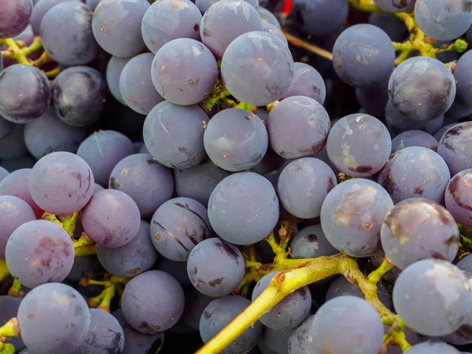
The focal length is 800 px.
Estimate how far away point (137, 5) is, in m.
0.21
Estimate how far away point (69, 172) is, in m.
0.18
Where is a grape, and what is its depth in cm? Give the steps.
Position in the image: (432, 296)
Edge pixels: (411, 264), (454, 330)
Span in pixels = sqrt((454 - 411)**2 + (330 - 264)**2) = 79 px
Actual span ~ 1.5 cm
Distance = focal length * actual span / span in pixels = 800 * 1.5 / 79 = 15.2 cm
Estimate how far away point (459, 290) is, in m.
0.15
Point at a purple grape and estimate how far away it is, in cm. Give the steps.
Position in the image: (355, 216)
Edge pixels: (348, 254), (363, 178)
Span in pixels = sqrt((363 - 348)**2 + (254 - 178)**2) = 77 px
Actual span ~ 1.7 cm
Distance = focal length * actual span / span in pixels = 800 * 1.7 / 77 = 17.7 cm
